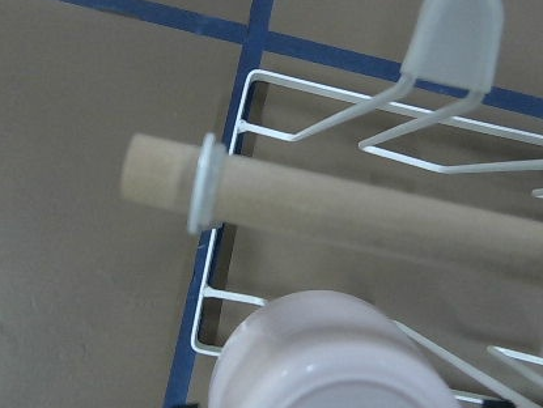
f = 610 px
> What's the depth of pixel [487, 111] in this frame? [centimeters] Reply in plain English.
Measured from the camera, pixel [487, 111] is 29.6 centimeters away.
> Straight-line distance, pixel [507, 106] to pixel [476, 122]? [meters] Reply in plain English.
The distance separating pixel [507, 106] and pixel [476, 122] is roughly 0.020 meters.
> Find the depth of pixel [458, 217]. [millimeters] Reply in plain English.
The depth of pixel [458, 217] is 118 millimeters.
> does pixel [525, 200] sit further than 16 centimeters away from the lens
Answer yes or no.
Yes.
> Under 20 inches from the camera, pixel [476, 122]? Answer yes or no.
Yes.
